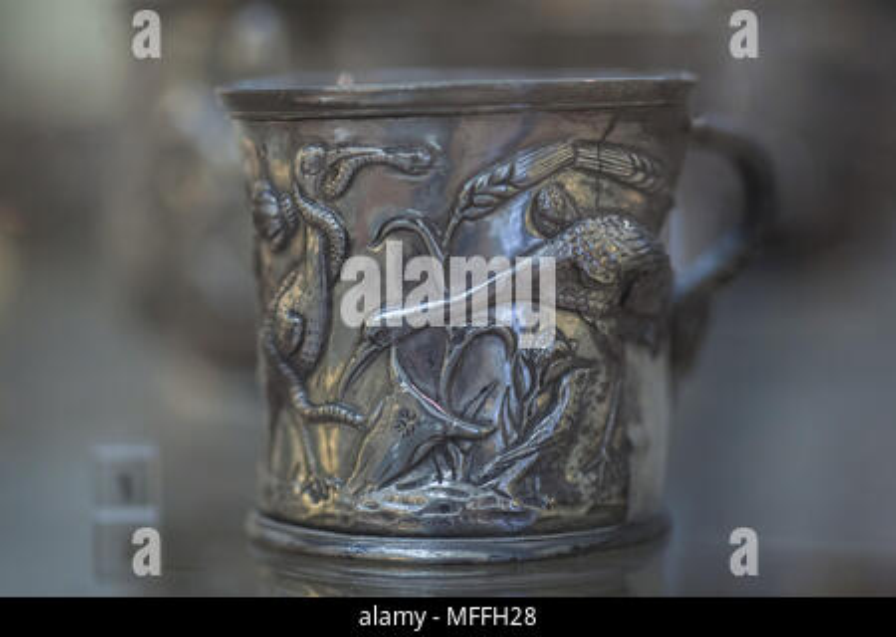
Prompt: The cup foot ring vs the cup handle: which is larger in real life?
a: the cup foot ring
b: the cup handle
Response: a

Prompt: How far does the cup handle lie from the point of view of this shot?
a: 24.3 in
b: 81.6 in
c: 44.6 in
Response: a

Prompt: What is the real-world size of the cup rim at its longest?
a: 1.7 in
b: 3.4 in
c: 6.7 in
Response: b

